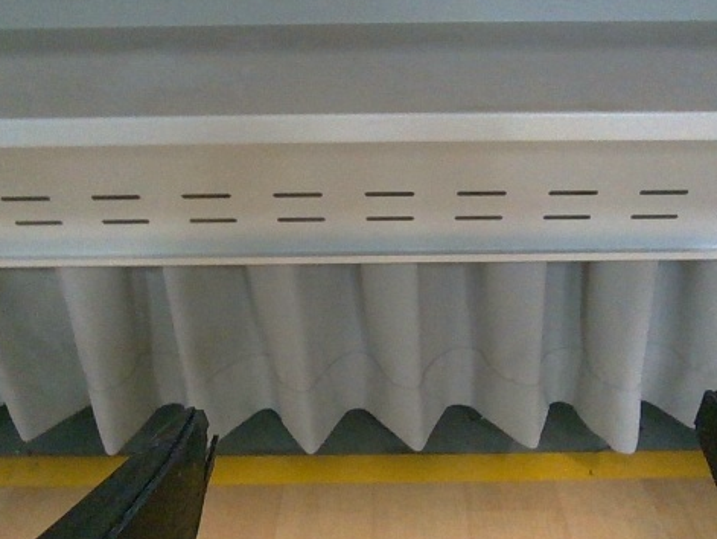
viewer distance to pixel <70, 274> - 660mm
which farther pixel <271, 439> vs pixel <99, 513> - pixel <271, 439>
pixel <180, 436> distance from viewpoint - 88mm
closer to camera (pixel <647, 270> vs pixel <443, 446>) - pixel <647, 270>
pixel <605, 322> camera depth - 698mm
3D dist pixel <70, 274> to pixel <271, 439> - 329mm
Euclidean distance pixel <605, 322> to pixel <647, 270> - 86mm
